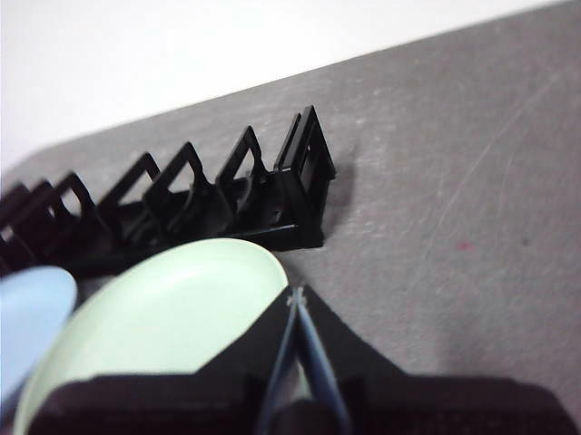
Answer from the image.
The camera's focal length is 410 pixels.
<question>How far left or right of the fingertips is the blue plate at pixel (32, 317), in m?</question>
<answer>left by 0.262</answer>
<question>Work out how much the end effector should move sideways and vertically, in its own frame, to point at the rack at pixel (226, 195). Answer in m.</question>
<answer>left by 0.060, down by 0.035</answer>
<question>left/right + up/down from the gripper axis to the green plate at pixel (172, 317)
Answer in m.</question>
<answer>left by 0.102, down by 0.124</answer>
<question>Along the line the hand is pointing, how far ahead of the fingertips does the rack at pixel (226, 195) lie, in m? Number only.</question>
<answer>0.219</answer>
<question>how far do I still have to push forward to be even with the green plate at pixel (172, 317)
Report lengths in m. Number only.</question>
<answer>0.175</answer>
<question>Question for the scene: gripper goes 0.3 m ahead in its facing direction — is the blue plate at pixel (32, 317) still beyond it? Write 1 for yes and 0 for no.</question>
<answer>0</answer>
